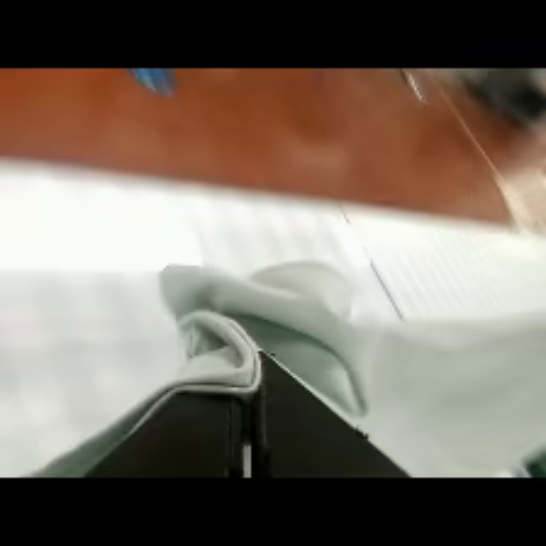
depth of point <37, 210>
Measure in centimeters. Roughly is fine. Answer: 68cm.
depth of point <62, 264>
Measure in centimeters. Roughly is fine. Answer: 66cm.
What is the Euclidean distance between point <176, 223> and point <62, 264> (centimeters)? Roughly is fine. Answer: 20cm.
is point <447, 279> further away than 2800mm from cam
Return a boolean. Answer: False
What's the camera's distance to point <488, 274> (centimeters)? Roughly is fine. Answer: 138cm.
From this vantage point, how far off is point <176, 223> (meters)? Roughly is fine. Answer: 0.81m.
